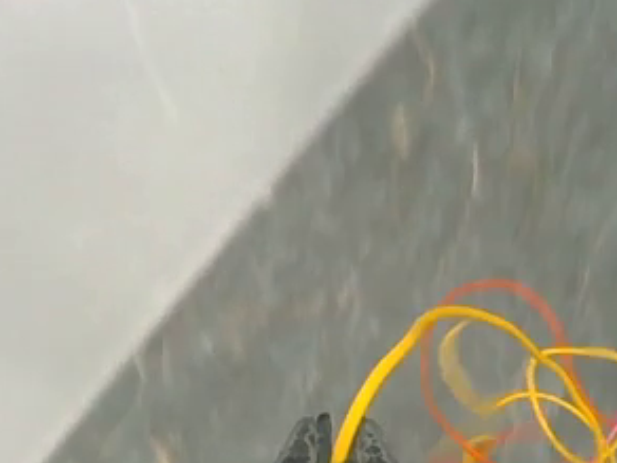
- Camera-to-spot at (522, 214) range? Round it. Spell it out.
- Fifty-seven centimetres.
- From the camera's point of view, which is nearer: the spot at (463, 81) or the spot at (539, 326)?
- The spot at (539, 326).
- is the spot at (343, 49) behind the spot at (544, 335) depth-wise
(Y/N)
- Y.
